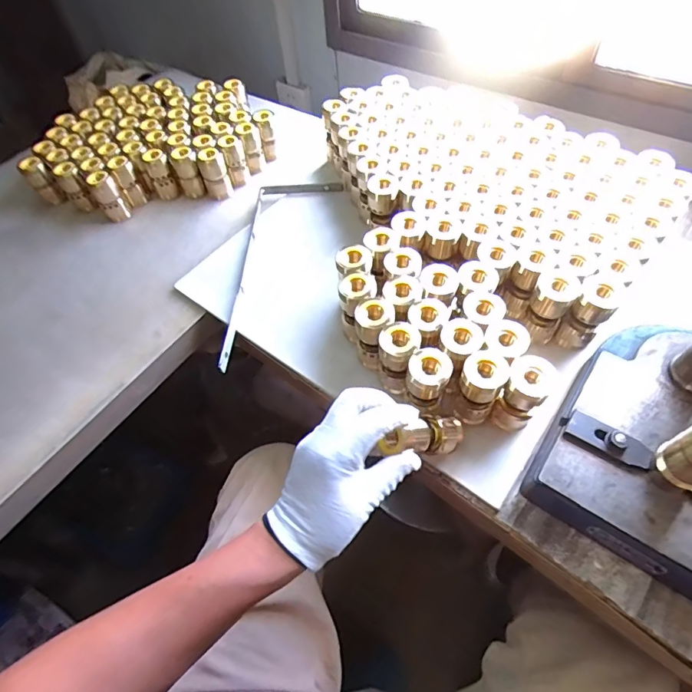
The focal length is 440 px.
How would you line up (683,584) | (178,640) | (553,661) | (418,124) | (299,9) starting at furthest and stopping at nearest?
(299,9)
(418,124)
(553,661)
(683,584)
(178,640)

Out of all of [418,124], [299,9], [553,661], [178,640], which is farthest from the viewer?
[299,9]

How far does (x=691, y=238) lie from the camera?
61.2cm

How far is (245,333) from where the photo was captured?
1.878ft

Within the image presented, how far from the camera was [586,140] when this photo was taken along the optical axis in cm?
60.5

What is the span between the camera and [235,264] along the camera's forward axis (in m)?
0.624

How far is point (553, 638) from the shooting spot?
55.7cm

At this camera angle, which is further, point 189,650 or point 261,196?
point 261,196

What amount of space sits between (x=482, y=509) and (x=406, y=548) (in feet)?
2.116

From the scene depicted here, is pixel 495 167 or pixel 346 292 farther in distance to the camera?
pixel 495 167

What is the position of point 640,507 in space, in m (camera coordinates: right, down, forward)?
(0.260, 0.143, 0.389)

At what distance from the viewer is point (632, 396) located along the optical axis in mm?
446

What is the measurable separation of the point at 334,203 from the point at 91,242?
387 millimetres

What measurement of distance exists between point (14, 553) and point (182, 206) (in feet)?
3.303

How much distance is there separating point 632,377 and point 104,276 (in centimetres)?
67.4

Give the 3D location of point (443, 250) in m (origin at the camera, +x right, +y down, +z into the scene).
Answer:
(0.120, -0.117, 0.541)

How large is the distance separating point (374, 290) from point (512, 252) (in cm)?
16.1

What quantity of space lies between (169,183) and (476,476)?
2.117ft

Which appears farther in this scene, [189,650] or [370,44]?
[370,44]

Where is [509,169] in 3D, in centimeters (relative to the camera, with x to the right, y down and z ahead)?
(21.5, -23.3, 58.0)

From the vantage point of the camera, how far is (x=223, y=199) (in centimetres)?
73.7

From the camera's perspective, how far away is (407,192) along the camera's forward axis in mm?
576

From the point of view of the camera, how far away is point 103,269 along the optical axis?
63.7cm
